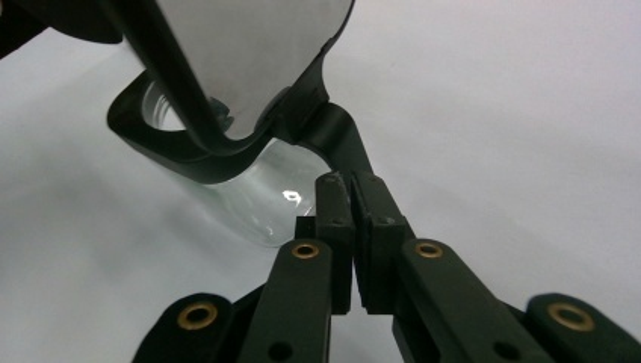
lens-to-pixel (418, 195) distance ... 17.0 cm.
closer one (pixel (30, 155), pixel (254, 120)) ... Pixel (254, 120).
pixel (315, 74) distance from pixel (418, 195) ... 9.4 cm.
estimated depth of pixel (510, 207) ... 15.4 cm.
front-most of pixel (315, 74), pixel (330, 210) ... Pixel (330, 210).
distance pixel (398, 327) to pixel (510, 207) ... 11.0 cm.
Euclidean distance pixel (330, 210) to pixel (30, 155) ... 32.2 cm.
